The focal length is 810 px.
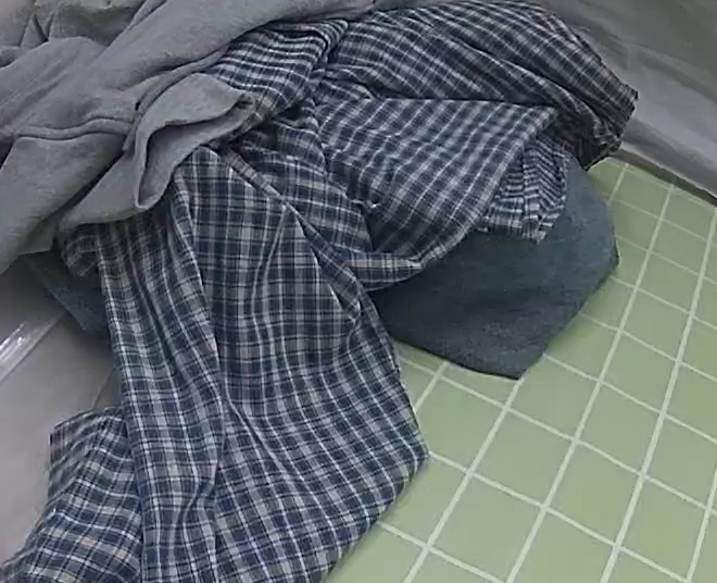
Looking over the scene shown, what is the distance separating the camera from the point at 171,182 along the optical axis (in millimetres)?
343

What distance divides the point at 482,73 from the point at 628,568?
0.284m

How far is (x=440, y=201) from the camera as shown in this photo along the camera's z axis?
38.2 cm

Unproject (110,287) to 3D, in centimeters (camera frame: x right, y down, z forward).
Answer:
(-11.0, -0.3, 35.0)

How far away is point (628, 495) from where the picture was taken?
363mm

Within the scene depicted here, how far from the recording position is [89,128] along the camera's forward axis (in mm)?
373

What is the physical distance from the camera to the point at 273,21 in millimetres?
424

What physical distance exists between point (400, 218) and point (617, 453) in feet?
0.511

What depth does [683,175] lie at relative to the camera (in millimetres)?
586

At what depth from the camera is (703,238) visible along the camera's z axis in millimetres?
539

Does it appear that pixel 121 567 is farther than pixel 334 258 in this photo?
No

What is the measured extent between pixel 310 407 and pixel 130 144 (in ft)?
0.483

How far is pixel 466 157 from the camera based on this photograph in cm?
41.4

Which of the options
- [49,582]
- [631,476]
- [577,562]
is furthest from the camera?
[631,476]

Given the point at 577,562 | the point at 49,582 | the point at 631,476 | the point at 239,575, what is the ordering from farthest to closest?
the point at 631,476, the point at 577,562, the point at 239,575, the point at 49,582

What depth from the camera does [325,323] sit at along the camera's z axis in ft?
1.207

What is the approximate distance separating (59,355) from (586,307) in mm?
293

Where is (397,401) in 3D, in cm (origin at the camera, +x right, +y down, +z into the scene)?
(1.8, 5.0, 37.0)

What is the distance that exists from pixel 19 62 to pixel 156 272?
0.171 m

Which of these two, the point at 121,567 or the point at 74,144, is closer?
the point at 121,567

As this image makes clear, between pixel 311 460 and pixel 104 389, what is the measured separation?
10.8 cm

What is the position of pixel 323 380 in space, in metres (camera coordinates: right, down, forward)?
(-0.016, 0.041, 0.376)

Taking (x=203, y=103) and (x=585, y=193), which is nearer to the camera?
(x=203, y=103)
